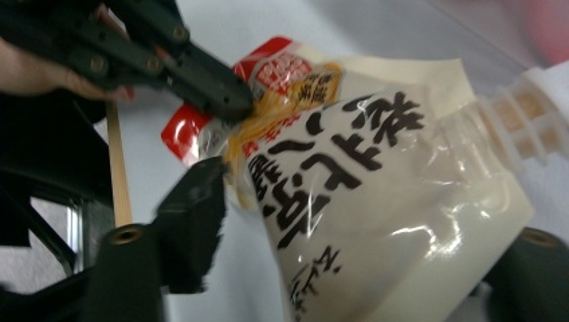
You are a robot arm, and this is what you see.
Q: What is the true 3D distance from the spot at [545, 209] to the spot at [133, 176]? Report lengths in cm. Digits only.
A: 19.6
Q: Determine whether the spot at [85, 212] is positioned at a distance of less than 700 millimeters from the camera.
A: no
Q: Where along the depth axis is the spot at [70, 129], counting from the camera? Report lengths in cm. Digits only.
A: 29.3
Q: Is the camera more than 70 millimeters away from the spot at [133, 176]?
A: yes
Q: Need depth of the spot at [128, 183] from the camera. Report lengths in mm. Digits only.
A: 179
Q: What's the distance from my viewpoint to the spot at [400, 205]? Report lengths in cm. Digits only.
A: 6.5
